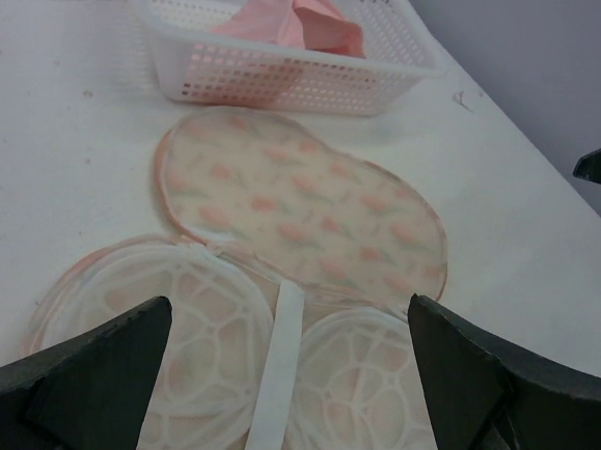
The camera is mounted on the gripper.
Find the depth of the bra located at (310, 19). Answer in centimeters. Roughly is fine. 45 cm.
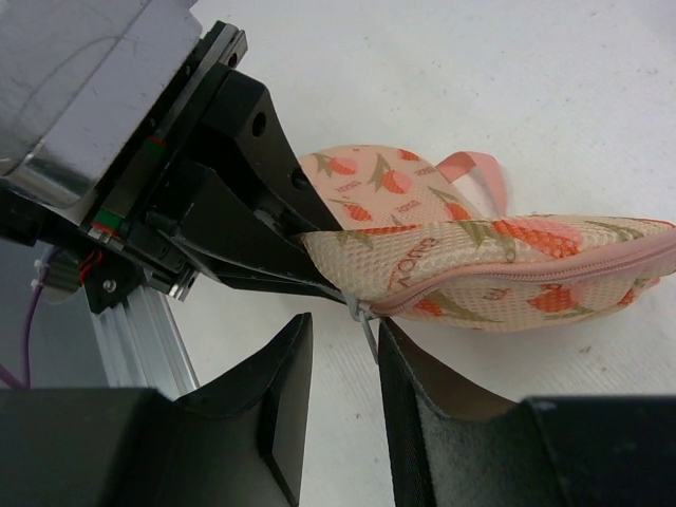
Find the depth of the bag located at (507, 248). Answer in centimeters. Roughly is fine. 13 cm.
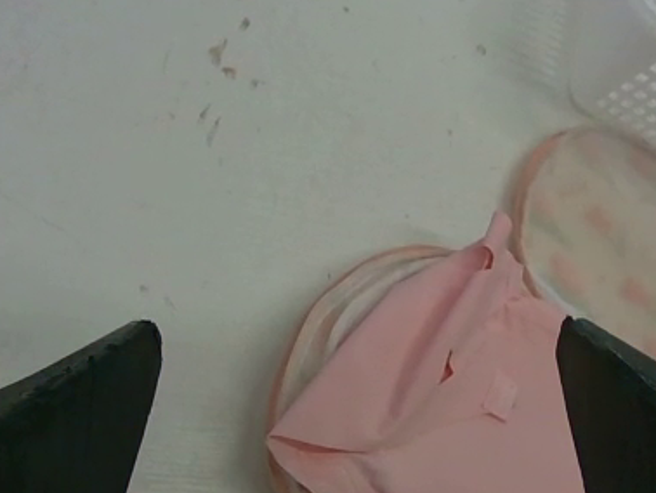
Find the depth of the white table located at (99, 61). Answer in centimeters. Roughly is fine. 35 cm.
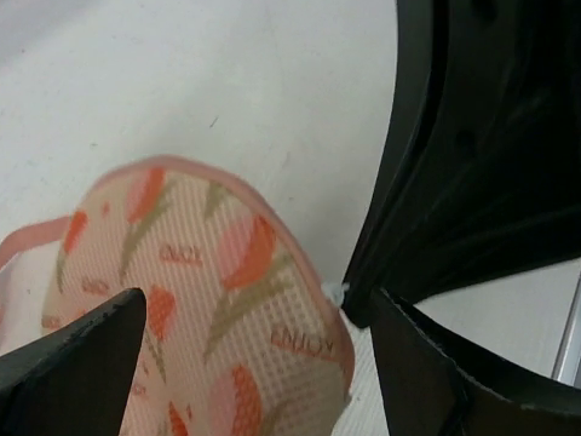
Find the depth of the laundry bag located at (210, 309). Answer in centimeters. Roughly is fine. 17 cm.
